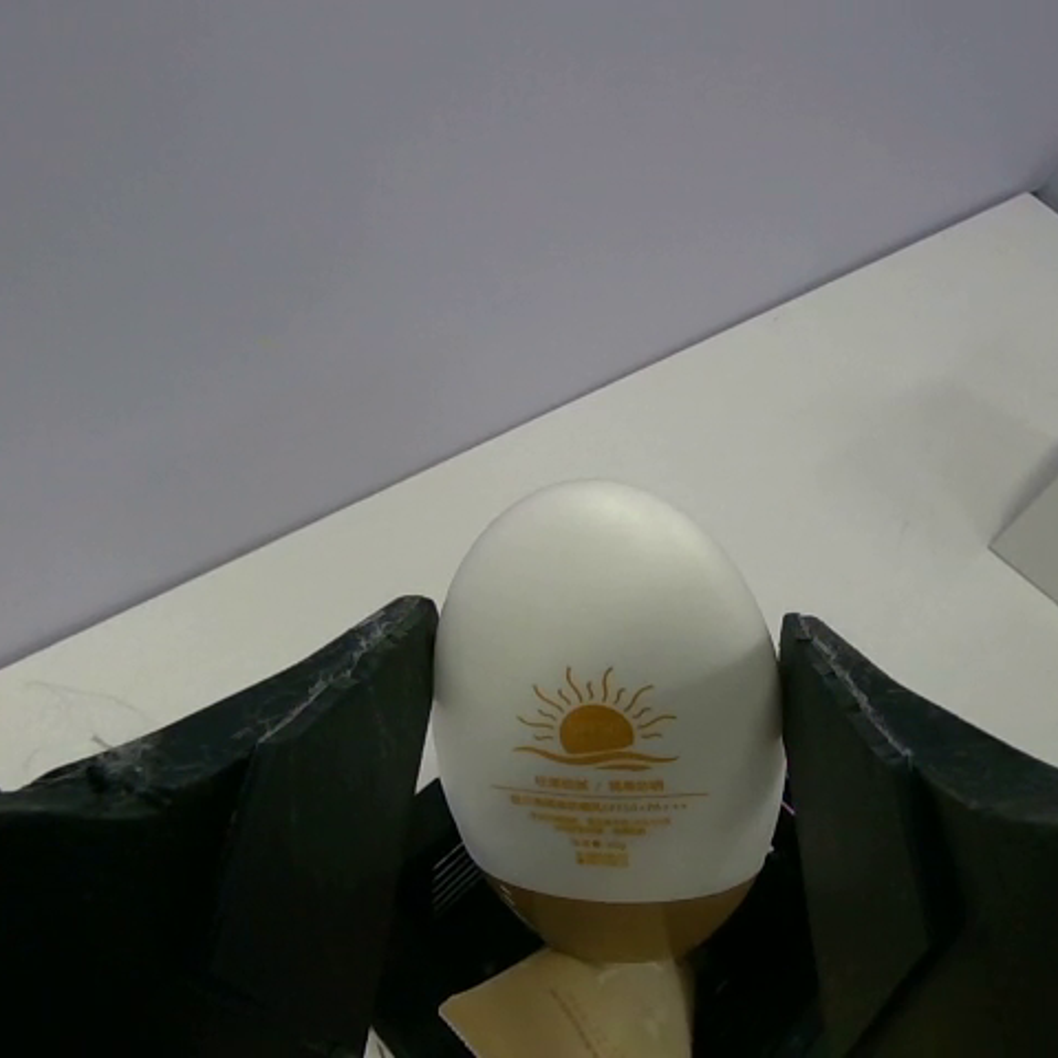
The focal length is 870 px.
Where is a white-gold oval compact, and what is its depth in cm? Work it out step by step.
Location: (609, 715)
Edges: (435, 720), (779, 720)
Span in pixels = 779 − 435 = 344 px
Physical span ≈ 5.7 cm
Distance from the camera = focal length × physical span / span in pixels = 870 × 5.7 / 344 = 14.4 cm
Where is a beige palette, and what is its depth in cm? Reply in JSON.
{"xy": [578, 1017], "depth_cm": 15.1}
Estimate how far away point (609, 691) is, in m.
0.13
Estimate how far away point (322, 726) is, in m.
0.10
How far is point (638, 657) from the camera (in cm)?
13.1
